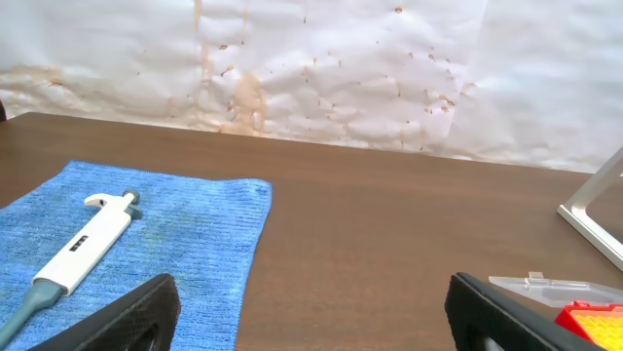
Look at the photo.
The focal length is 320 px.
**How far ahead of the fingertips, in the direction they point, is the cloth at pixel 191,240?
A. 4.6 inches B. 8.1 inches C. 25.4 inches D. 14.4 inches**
B

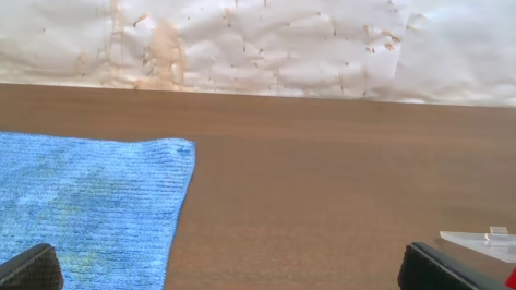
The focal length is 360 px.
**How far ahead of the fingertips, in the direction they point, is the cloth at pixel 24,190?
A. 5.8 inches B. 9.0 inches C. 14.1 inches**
B

